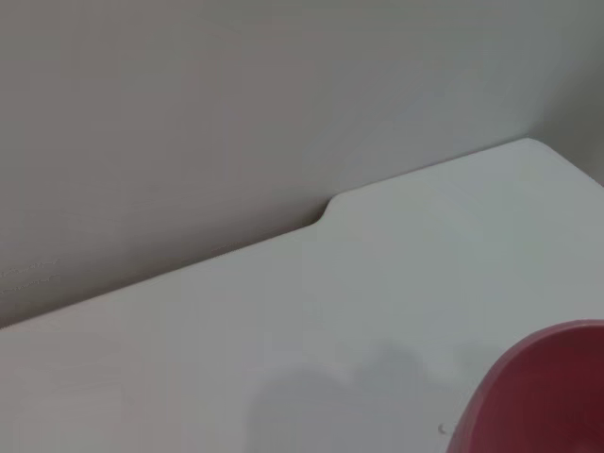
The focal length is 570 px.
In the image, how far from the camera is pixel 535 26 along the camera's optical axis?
0.557m

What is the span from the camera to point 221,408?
337 millimetres

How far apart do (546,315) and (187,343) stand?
0.302m

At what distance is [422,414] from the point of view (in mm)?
372

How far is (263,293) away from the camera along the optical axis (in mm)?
414

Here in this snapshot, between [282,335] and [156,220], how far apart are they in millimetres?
117

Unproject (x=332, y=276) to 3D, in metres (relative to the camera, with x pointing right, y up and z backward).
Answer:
(0.029, -0.037, -0.446)

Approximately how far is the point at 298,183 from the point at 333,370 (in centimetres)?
16.5

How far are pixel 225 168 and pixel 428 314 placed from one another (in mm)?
191

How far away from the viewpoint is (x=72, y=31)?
26.8cm

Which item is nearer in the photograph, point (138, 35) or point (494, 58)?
point (138, 35)

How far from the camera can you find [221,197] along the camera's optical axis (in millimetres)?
425

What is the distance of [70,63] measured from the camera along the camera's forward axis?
10.98 inches

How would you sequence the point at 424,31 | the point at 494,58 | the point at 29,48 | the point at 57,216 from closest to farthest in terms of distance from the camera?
the point at 29,48, the point at 57,216, the point at 424,31, the point at 494,58

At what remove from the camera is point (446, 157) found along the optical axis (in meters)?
0.632

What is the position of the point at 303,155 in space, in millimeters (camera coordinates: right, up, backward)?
(6, 59, -455)

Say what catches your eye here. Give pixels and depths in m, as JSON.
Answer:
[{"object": "plain grey wall", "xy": [237, 94], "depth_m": 0.364}]
